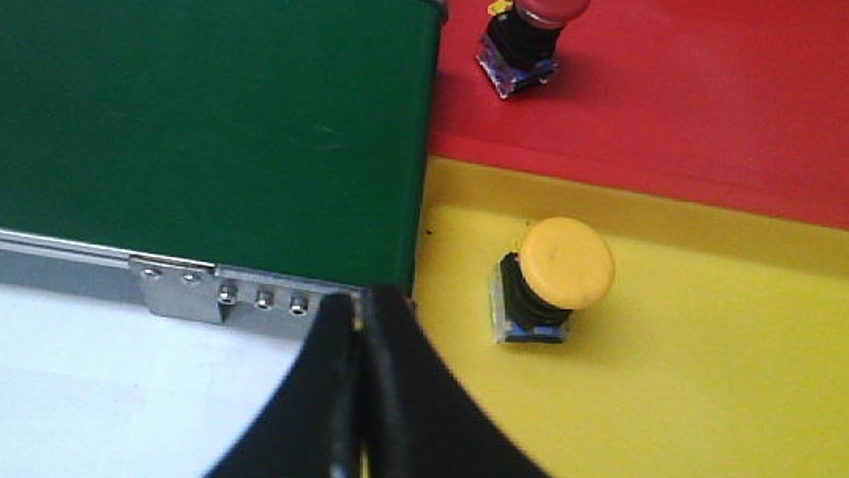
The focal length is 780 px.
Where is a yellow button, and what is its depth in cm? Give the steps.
Position in the image: (568, 267)
Opposite edges: (519, 263), (613, 263)
Span in pixels = 613 - 519 = 94 px
Real span ~ 3.7 cm
Distance from the camera = focal length * real span / span in pixels = 780 * 3.7 / 94 = 30.7 cm
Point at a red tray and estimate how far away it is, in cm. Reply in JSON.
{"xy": [709, 85], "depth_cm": 44.6}
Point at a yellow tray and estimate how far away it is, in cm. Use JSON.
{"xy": [698, 406], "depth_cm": 35.7}
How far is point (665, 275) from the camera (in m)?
0.39
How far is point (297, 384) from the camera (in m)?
0.09
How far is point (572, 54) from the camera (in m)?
0.45
